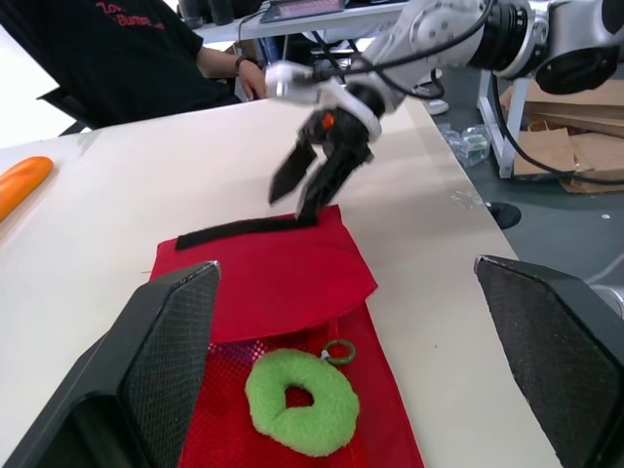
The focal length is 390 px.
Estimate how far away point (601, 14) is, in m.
0.29
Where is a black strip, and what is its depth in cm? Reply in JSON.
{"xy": [289, 224], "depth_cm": 32.0}
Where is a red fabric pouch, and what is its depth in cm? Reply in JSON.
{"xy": [274, 309], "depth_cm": 25.0}
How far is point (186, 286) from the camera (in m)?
0.08
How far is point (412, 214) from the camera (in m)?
0.39
